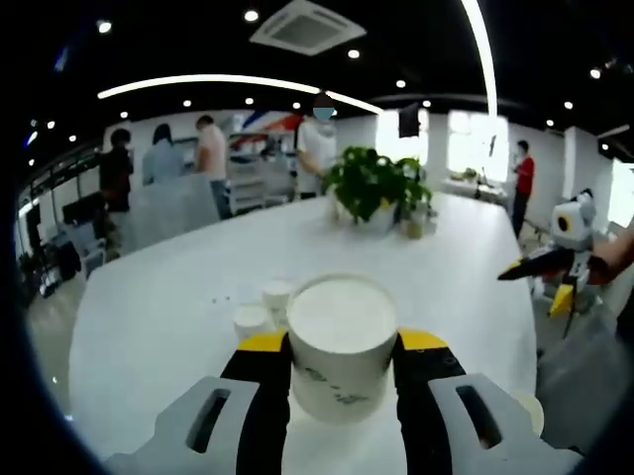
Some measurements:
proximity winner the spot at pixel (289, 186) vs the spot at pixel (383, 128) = spot at pixel (289, 186)
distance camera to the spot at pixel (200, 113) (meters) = 3.4
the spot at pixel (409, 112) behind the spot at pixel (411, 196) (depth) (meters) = 1.1
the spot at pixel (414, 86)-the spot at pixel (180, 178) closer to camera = spot at pixel (180, 178)
